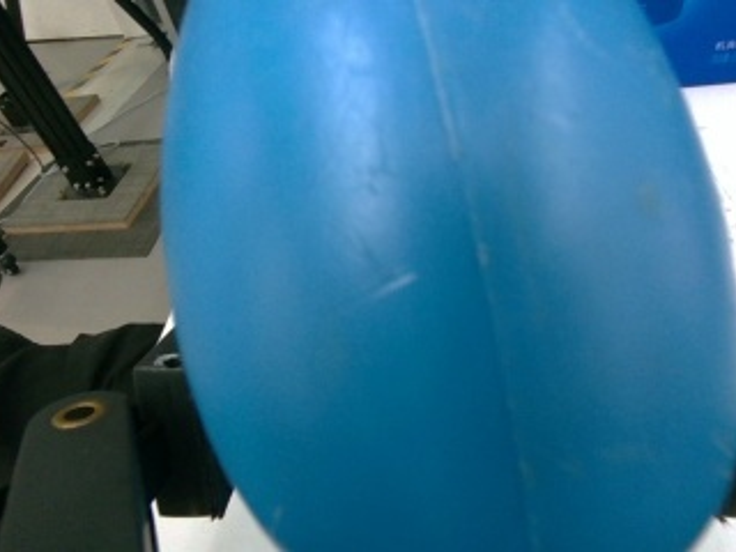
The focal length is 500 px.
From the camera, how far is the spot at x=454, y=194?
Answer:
4.9 cm
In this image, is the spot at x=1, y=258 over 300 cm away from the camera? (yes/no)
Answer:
no
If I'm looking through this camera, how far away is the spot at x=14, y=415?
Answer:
34.5 cm
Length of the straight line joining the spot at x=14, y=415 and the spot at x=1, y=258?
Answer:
126.2 cm
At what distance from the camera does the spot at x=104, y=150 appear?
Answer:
176.1 cm
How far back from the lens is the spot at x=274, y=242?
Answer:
5.4 cm
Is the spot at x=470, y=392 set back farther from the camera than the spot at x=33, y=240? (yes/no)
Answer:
no
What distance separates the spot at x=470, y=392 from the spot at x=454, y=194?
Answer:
2.0 cm
